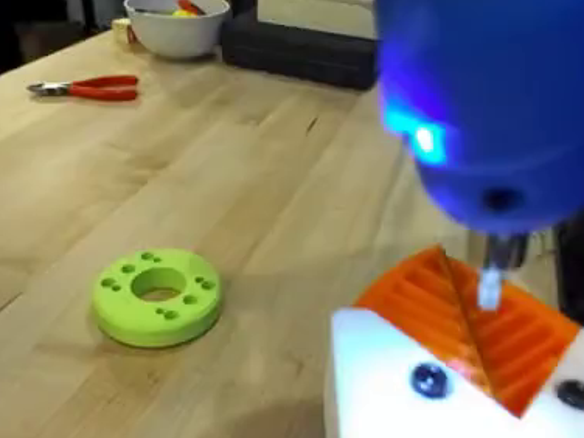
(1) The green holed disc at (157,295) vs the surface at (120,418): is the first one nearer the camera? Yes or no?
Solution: no
